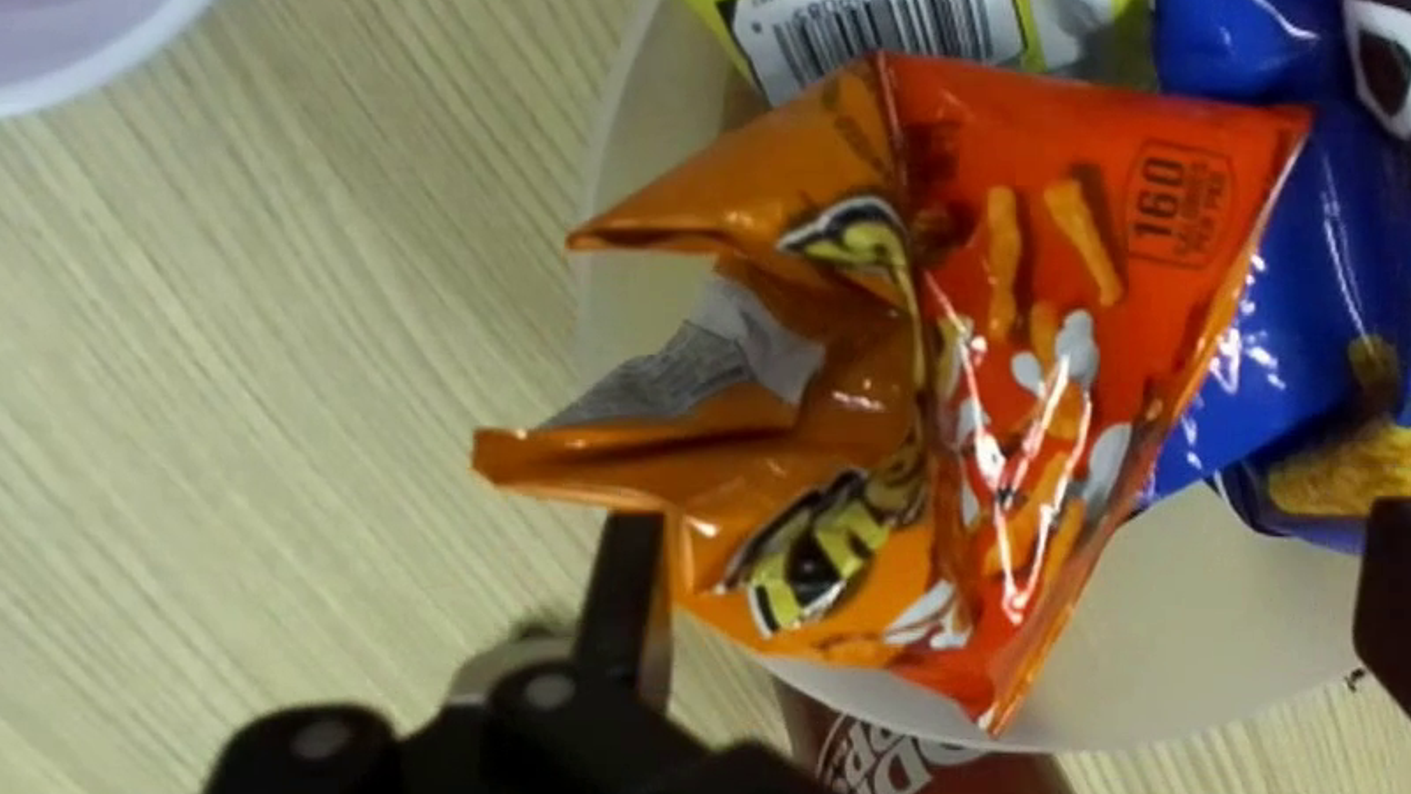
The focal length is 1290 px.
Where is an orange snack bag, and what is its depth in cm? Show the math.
Pixel: (907, 401)
Endpoints: (732, 637), (995, 71)
Apparent size = sqrt((995 - 732)**2 + (637 - 71)**2) = 624 px
True size ~ 8.9 cm
Depth = focal length * true size / apparent size = 1290 * 8.9 / 624 = 18.4 cm
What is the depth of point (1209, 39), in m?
0.189
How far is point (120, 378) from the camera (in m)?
0.279
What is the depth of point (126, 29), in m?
0.144
